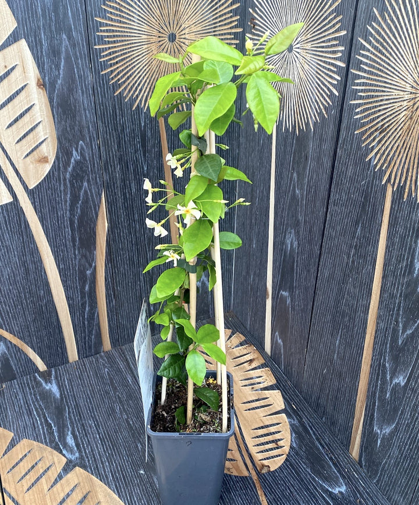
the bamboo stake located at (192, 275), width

8 millimetres

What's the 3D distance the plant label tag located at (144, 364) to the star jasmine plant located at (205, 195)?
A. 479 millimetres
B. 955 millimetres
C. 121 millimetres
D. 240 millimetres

D

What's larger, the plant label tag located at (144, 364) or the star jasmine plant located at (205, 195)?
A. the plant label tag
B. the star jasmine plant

B

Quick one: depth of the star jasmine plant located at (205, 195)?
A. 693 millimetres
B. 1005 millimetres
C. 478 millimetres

A

